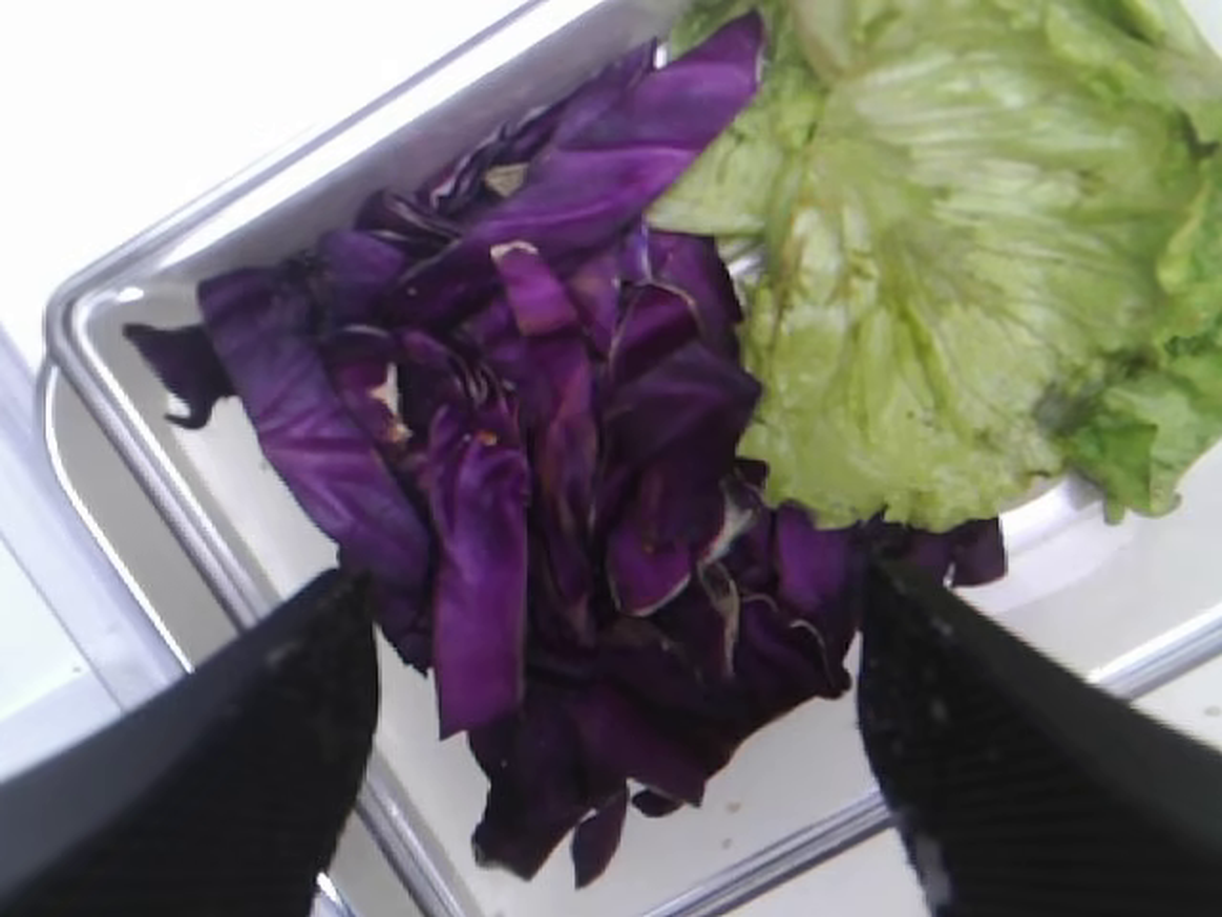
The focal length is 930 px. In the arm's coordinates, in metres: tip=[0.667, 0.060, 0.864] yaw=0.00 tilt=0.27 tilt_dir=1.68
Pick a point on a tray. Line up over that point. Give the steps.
Tray: at (1121, 600)
Spot straight below the gripper: (624, 542)
Gap right in the picture ~ 0.098 m
Gap up in the picture ~ -0.017 m
Picture right, in the arm's axes = (cos(yaw), sin(yaw)) = (cos(0.00), sin(0.00)) = (1.000, 0.000)
Picture up, in the arm's axes = (-sin(yaw), cos(yaw)) = (0.000, 1.000)
Move = gap right * picture right + gap up * picture up = 0.098 * (1.000, 0.000) + (-0.017) * (0.000, 1.000) = (0.098, -0.017) m
Goal = tip + move = (0.667, 0.060) + (0.098, -0.017) = (0.765, 0.043) m
Length of the move = sqrt(0.098**2 + (-0.017)**2) = 0.099 m
Lined up before moving (within 0.02 m)? 0.099 >= 0.02, so no
